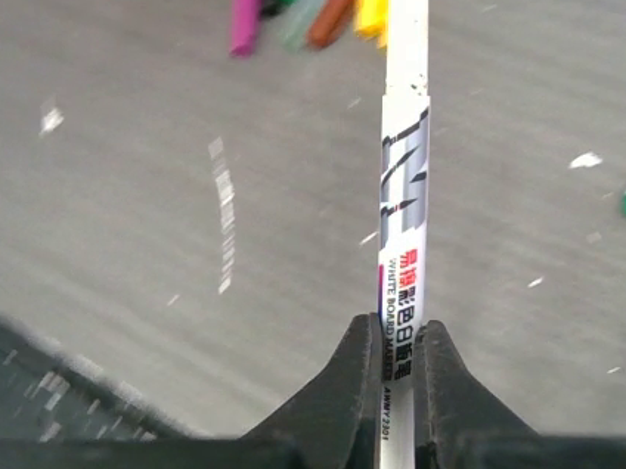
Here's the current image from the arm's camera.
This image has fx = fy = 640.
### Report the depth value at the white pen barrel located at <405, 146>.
4.9 inches.

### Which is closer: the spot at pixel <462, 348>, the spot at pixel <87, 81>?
The spot at pixel <462, 348>.

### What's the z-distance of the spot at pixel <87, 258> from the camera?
13.2 inches.

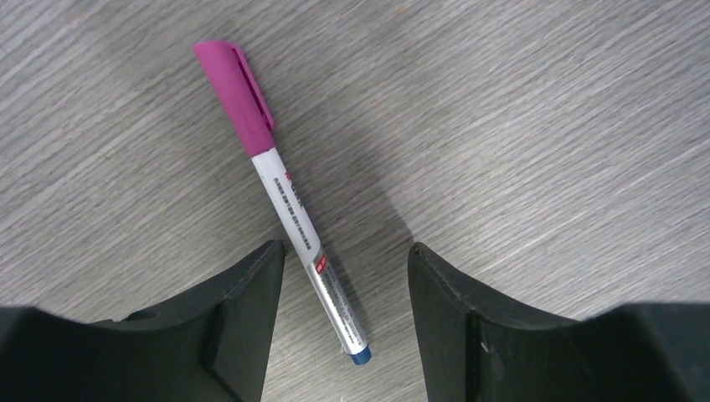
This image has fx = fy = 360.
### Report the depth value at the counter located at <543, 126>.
5.5 inches.

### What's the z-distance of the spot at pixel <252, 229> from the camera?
5.8 inches.

